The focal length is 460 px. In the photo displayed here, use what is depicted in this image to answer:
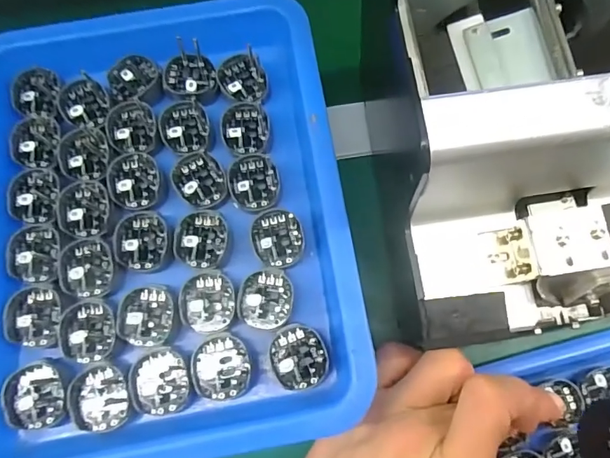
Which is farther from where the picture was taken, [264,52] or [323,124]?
[264,52]

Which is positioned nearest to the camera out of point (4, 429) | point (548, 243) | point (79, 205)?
point (548, 243)

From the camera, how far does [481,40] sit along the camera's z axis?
0.592ft

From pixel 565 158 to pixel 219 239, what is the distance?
0.544ft

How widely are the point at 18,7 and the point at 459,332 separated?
1.44 metres

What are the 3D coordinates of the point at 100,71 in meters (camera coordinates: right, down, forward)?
(-0.108, -0.083, 0.252)

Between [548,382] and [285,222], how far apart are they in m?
0.17

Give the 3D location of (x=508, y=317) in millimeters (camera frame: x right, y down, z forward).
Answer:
(88, 38, 191)

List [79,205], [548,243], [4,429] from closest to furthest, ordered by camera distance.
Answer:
[548,243] < [4,429] < [79,205]

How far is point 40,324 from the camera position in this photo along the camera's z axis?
220mm

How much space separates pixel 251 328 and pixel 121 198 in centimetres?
9.1

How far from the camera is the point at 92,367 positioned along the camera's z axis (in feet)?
0.69

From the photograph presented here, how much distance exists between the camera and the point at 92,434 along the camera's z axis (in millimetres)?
204

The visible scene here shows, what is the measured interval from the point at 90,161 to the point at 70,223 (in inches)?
1.34

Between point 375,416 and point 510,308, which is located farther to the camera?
point 375,416

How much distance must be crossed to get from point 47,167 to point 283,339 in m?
0.15

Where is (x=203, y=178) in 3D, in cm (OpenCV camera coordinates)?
(-5.0, -2.5, 23.4)

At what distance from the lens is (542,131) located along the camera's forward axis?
0.483ft

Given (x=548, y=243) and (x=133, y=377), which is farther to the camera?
(x=133, y=377)

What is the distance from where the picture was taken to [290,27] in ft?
0.79

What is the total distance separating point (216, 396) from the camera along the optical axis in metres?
0.20

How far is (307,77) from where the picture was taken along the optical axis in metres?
0.23

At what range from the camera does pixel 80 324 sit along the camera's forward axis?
0.22 m
